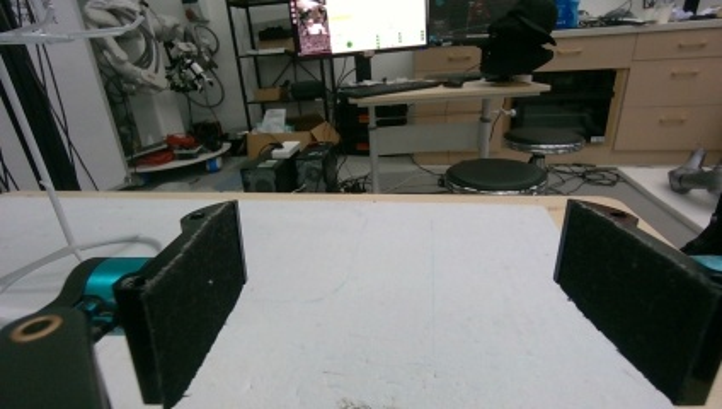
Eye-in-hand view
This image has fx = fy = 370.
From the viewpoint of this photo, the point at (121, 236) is 0.42 metres away.
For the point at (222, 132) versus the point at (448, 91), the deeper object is the point at (222, 132).
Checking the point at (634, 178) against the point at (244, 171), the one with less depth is the point at (244, 171).
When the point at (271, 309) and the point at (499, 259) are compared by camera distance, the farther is the point at (499, 259).
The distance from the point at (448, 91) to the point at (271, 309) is 1.40 metres.
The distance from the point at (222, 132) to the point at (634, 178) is 3.13 metres.
